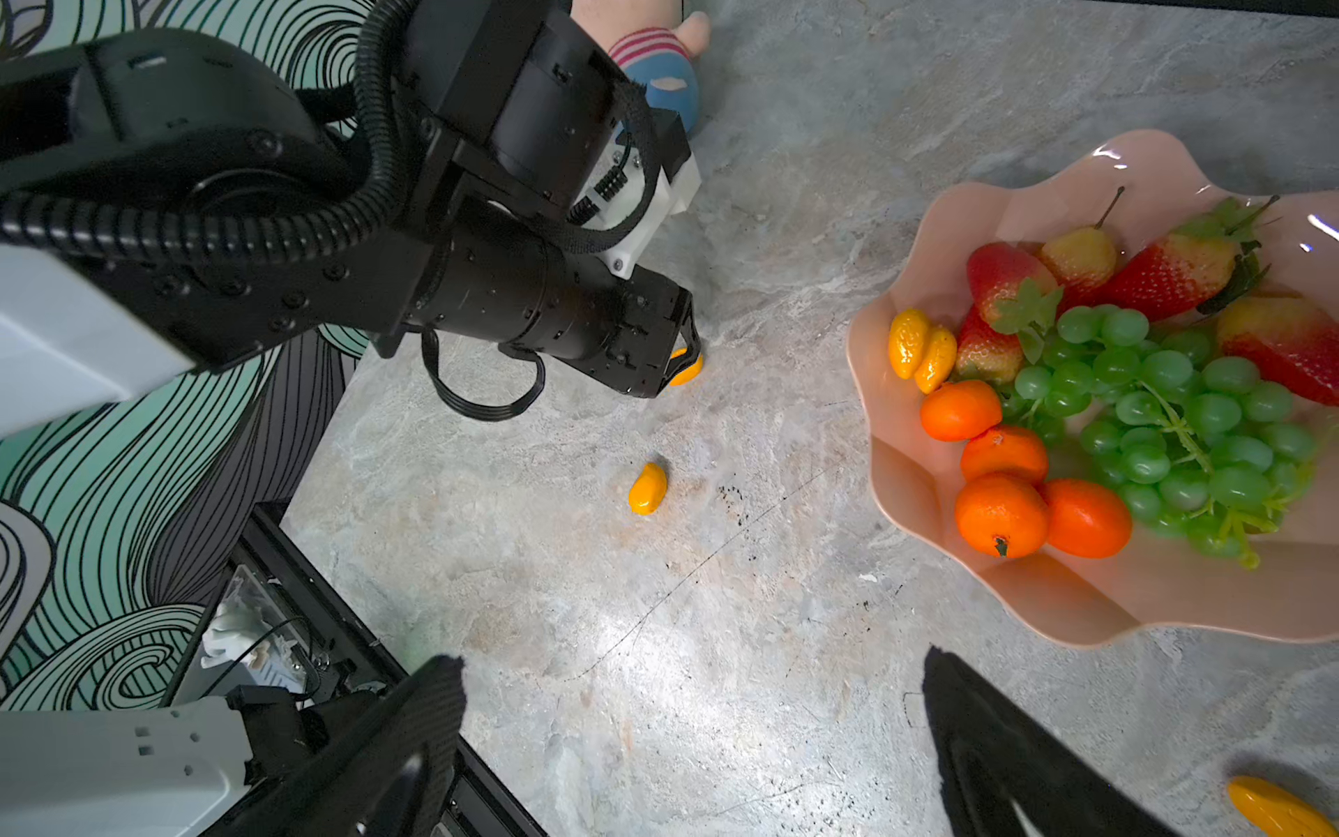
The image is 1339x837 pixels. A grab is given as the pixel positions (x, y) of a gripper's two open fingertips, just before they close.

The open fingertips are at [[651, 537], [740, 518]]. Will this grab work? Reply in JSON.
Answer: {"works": false, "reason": "misses"}

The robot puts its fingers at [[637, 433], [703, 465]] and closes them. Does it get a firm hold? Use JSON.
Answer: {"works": false, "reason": "misses"}

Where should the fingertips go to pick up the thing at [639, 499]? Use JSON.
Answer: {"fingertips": [[621, 472], [687, 512]]}

